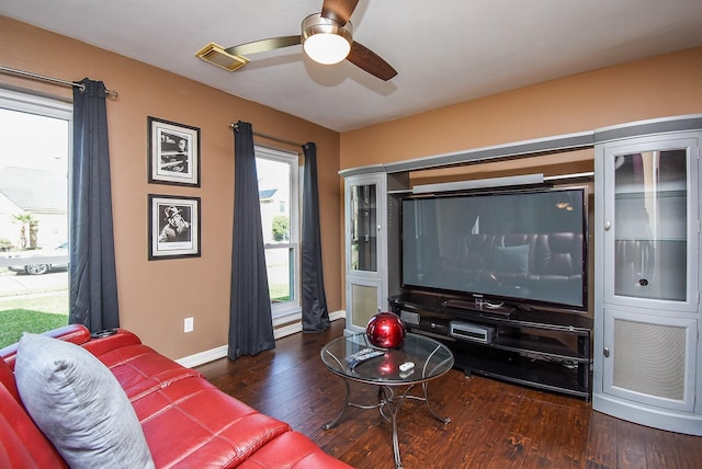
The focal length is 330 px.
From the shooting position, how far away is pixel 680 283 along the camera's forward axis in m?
2.00

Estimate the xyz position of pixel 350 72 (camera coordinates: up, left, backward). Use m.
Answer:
(1.36, 0.00, -2.74)

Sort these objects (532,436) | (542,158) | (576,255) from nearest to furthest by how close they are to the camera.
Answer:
(532,436), (576,255), (542,158)

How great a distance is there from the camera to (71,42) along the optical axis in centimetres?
226

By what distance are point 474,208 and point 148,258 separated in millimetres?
2736

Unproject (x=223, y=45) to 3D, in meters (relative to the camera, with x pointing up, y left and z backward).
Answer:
(1.35, 0.91, -2.33)

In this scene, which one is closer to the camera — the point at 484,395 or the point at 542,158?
the point at 484,395

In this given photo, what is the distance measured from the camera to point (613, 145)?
2.11 metres

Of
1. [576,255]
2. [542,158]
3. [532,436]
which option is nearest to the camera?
[532,436]

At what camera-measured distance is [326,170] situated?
4.24m

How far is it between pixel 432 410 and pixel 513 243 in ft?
4.66

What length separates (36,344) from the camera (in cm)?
98

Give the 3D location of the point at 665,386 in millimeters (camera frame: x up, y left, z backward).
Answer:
(-930, -1923, -1996)

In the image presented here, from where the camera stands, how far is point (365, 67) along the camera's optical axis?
1.97 m

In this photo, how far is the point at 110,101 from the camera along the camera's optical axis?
7.95 ft

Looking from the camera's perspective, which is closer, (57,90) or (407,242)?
(57,90)

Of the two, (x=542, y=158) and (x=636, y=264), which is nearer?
(x=636, y=264)

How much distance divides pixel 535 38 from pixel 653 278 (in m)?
1.77

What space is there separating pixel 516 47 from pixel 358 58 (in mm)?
1302

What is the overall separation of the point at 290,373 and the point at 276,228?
1.70 m

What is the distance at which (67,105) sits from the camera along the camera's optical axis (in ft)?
7.57

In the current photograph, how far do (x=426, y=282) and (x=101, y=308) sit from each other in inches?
104

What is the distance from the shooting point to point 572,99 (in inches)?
109
